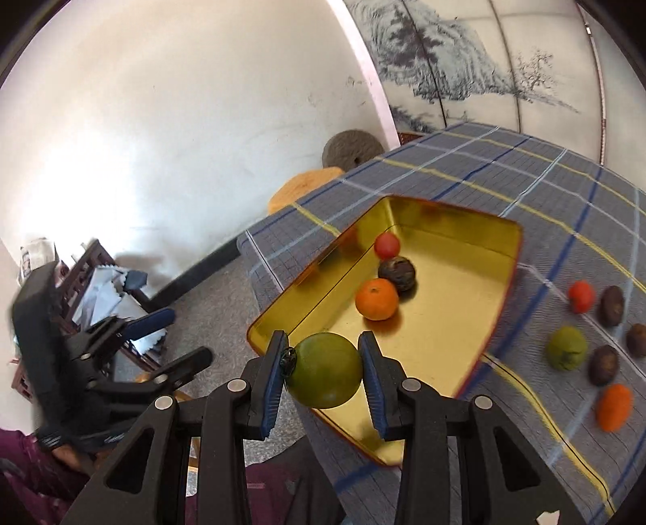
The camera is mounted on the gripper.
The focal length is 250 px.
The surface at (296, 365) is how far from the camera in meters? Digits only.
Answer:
0.099
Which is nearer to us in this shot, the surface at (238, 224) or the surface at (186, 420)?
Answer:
surface at (186, 420)
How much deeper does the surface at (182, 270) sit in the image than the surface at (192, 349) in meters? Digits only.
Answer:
0.396
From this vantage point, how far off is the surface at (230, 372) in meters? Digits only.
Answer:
1.059
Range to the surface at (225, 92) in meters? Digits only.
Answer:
1.116
